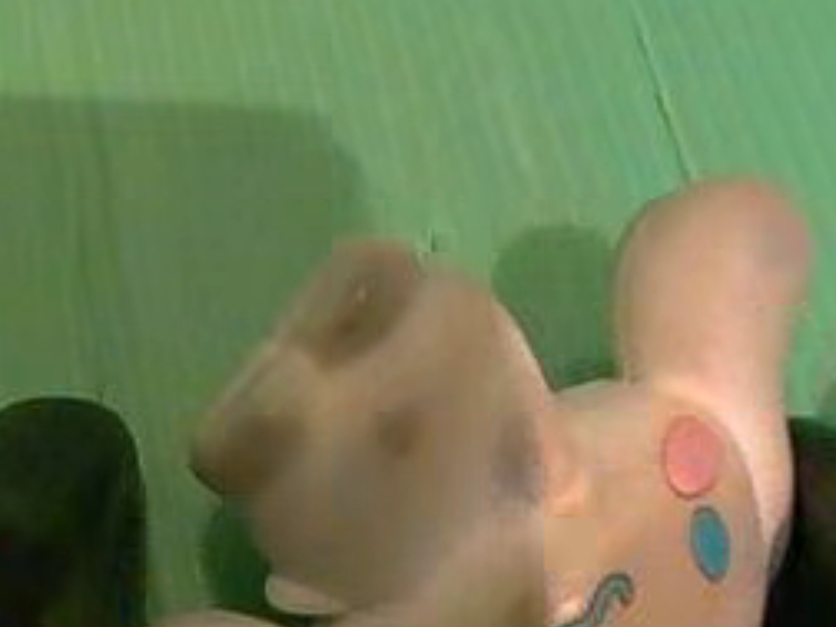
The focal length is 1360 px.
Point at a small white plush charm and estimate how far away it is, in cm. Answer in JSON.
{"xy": [535, 572], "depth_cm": 8.1}
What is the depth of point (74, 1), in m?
0.118
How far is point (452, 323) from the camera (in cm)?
8.4
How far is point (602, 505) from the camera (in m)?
0.084
